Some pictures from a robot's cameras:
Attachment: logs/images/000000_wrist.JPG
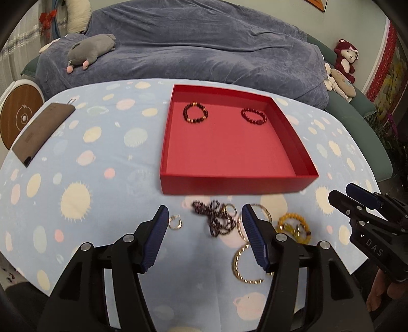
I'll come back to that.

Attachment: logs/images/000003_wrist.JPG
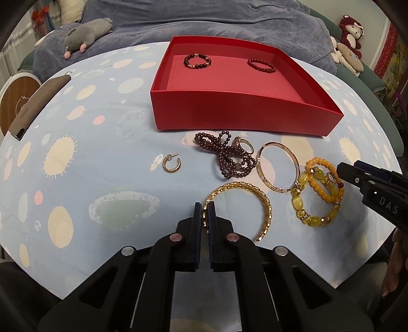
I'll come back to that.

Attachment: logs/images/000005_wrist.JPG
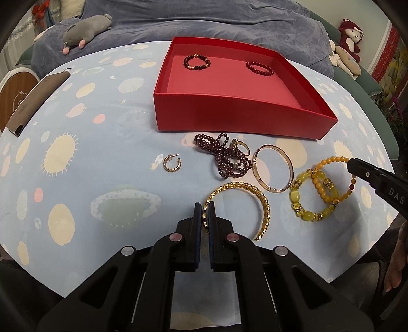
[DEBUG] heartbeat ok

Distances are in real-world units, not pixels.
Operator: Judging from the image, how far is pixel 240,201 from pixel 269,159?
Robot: 65 mm.
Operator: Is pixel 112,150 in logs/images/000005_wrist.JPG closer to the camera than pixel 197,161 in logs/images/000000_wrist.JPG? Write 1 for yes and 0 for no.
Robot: 1
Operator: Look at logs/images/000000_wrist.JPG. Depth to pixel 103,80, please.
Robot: 682 mm.
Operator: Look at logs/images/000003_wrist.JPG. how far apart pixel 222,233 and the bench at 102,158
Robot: 145 mm.
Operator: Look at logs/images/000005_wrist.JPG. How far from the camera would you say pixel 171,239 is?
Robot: 74 mm.
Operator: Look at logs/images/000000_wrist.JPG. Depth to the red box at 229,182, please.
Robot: 192 mm.
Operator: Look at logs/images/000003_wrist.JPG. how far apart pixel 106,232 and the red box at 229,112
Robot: 162 mm.
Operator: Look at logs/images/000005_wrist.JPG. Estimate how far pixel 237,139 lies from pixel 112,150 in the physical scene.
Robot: 144 mm.
